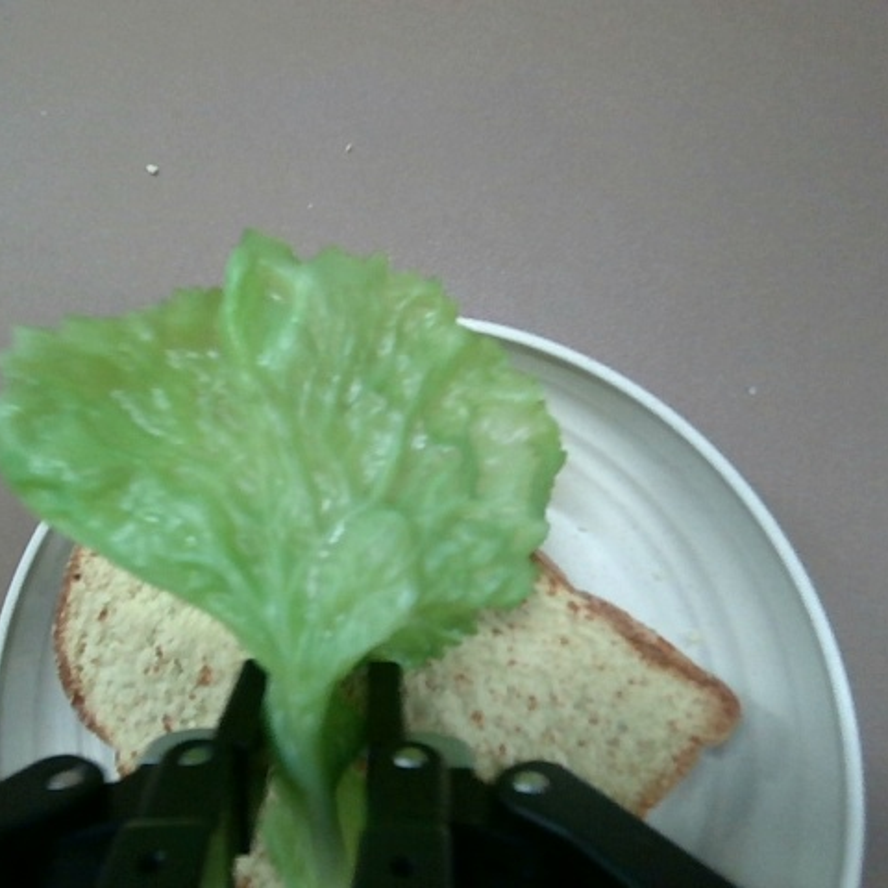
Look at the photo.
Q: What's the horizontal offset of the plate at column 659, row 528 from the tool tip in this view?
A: right: 0.077 m
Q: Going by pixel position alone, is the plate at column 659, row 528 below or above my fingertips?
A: above
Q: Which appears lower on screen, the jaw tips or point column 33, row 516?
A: the jaw tips
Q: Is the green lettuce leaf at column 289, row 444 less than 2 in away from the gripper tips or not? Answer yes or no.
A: no
